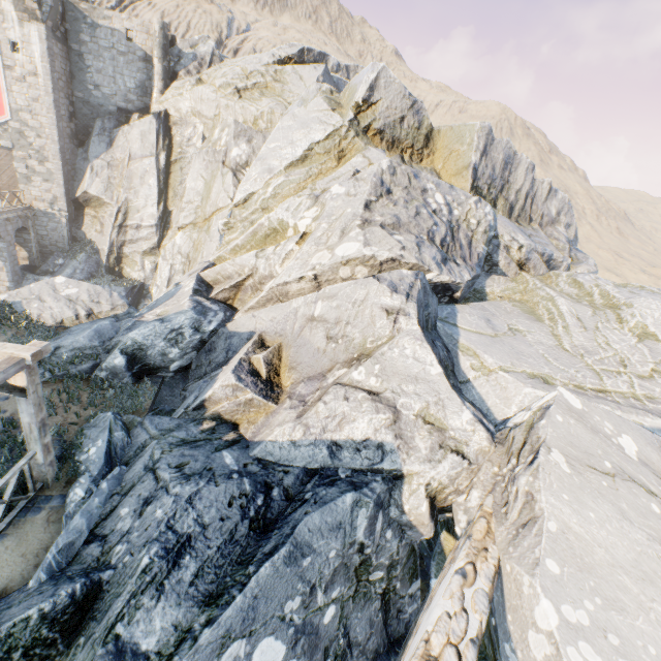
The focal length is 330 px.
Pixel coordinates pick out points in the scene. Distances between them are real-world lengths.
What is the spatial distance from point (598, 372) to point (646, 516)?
5279 mm

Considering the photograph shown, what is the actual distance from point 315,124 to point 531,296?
14145mm

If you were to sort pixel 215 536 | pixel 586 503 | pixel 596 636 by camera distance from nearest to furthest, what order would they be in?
pixel 596 636
pixel 586 503
pixel 215 536

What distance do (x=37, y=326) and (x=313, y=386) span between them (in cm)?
1005

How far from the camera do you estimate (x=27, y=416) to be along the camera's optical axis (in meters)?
5.86

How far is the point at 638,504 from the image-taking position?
3.93 metres

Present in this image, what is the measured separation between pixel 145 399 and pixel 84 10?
31.7 metres

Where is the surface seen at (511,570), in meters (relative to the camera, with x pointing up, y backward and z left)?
(-2.77, -3.81, -2.09)

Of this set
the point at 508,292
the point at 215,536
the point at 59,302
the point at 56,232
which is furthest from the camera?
the point at 56,232

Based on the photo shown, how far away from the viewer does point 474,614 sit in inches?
132

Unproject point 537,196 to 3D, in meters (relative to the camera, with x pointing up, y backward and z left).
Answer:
(8.85, -21.88, -13.71)

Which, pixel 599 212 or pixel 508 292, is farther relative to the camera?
pixel 599 212

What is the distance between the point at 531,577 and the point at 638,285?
46.0ft

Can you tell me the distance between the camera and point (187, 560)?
4340 millimetres

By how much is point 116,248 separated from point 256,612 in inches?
1128

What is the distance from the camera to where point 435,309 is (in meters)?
9.85

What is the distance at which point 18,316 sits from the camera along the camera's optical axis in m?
11.6

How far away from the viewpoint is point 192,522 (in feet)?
15.5

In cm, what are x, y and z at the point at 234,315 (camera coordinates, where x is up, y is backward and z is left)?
(53, -1178, 341)

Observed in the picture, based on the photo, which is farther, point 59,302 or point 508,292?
point 508,292

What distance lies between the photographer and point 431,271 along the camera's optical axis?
10.3 metres

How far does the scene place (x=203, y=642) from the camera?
11.8 ft

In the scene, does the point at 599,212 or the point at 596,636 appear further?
the point at 599,212
